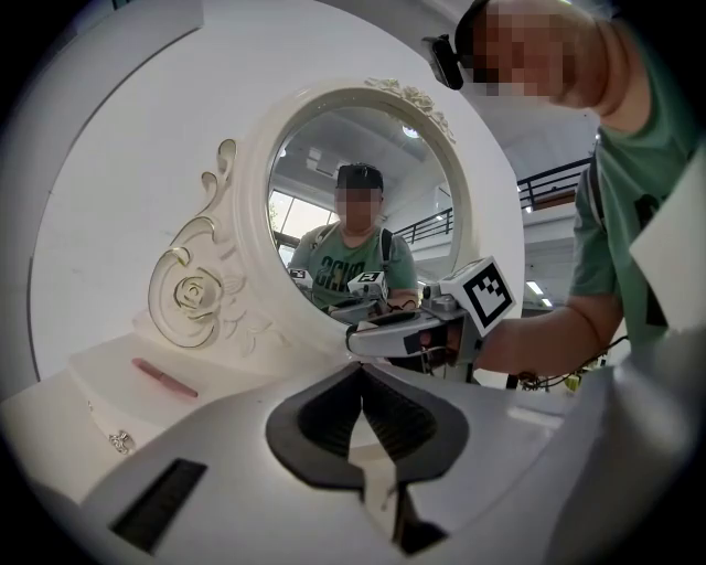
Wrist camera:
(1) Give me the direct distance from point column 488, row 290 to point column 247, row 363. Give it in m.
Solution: Straight line: 0.325 m.
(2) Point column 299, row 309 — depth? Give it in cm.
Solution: About 22.9 cm from the camera.
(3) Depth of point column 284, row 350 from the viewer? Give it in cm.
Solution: 22.1 cm from the camera.
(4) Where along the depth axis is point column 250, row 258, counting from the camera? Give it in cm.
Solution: About 19.7 cm from the camera.
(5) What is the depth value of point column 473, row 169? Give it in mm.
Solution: The depth is 429 mm.
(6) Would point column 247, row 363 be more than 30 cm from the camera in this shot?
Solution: no
